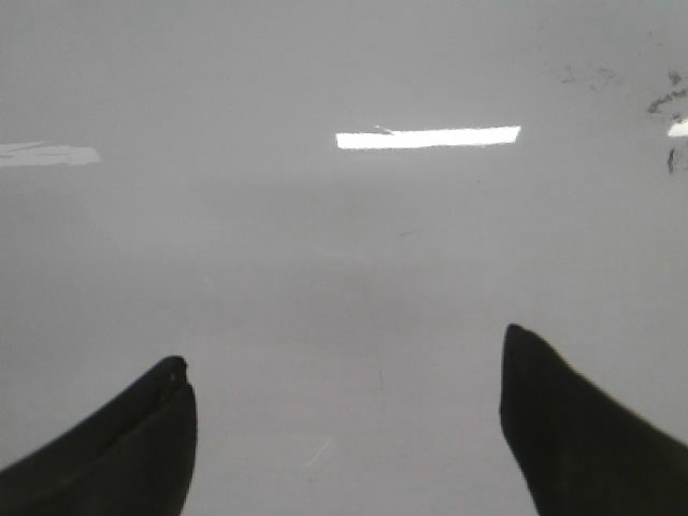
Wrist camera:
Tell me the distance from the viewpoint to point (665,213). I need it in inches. 12.6 inches
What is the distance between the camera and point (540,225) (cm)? 32.6 centimetres
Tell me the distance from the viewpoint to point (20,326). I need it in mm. 369 millimetres
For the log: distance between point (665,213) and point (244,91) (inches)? 10.5 inches
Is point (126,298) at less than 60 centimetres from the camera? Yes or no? yes
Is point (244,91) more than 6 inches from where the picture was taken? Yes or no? yes
